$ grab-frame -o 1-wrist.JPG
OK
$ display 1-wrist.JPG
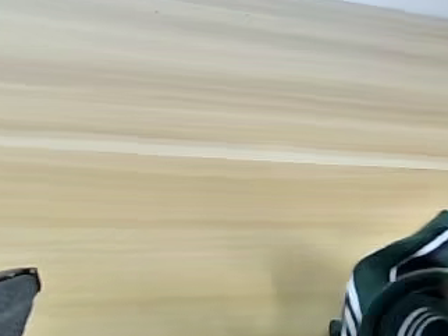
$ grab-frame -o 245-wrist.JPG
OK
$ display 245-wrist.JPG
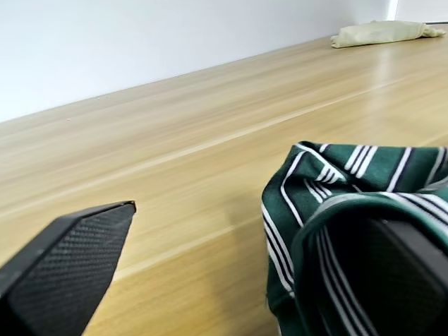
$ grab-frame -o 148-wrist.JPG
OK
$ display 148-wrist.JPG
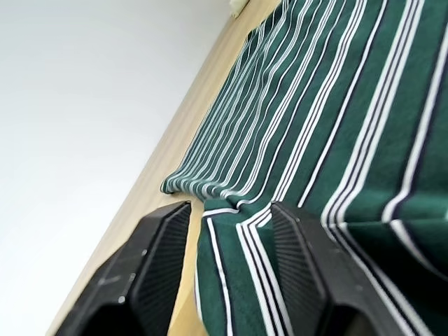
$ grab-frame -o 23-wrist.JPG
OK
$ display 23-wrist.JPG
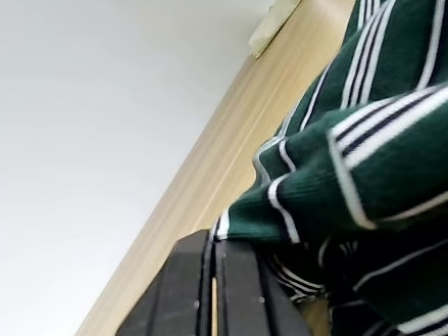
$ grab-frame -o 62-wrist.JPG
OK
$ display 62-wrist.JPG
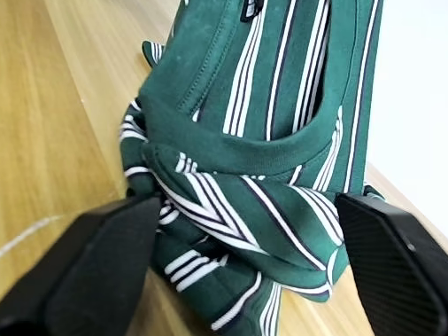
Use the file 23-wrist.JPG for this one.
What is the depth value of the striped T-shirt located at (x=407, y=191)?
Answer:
~65 mm
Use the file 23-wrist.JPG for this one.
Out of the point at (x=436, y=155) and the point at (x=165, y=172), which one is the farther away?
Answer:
the point at (x=165, y=172)
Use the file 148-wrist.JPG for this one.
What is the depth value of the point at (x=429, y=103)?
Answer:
~98 mm
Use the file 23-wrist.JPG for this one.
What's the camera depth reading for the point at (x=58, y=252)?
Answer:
~564 mm
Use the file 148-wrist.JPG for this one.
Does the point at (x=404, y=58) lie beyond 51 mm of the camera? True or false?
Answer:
true
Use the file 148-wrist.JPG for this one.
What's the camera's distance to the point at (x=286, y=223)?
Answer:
~77 mm
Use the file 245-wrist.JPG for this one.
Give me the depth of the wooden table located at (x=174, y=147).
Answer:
~273 mm
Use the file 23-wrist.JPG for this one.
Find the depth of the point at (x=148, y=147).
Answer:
~704 mm
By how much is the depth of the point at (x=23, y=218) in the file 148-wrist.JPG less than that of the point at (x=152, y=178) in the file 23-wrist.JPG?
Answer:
225 mm
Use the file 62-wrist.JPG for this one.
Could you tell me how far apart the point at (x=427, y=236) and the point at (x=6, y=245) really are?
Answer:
~131 mm
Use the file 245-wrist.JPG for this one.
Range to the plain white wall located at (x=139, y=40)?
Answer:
~503 mm
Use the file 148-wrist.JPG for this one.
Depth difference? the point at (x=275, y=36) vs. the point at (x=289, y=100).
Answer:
~120 mm
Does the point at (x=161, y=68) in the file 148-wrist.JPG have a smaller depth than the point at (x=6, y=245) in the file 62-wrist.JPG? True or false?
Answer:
false
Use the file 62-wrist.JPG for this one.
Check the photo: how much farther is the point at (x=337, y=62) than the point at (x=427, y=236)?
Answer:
~90 mm
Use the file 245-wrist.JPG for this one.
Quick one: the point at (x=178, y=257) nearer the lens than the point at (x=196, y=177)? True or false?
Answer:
true
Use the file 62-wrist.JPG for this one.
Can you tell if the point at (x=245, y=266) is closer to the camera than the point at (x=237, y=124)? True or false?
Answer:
true
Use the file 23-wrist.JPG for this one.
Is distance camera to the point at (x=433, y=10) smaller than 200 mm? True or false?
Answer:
true
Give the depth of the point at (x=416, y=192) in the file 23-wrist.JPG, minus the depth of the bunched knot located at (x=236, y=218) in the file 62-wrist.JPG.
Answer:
-49 mm
